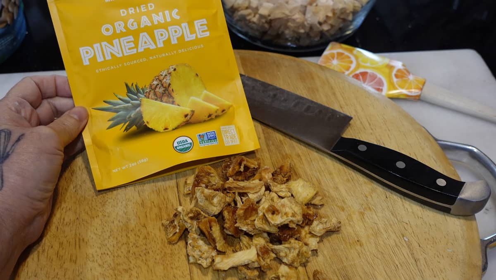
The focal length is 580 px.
Would you mind estimating how wide the black knife handle at (414, 177) is (millimetres)?
Answer:
It measures about 28 millimetres.
Straight-line distance, the chef's knife at (360, 152) to the black knife handle at (414, 177) (millimetres)?
Answer:
49 millimetres or so.
The length of the black knife handle at (414, 177) is what (millimetres)?
Answer:
Roughly 130 millimetres at its longest.
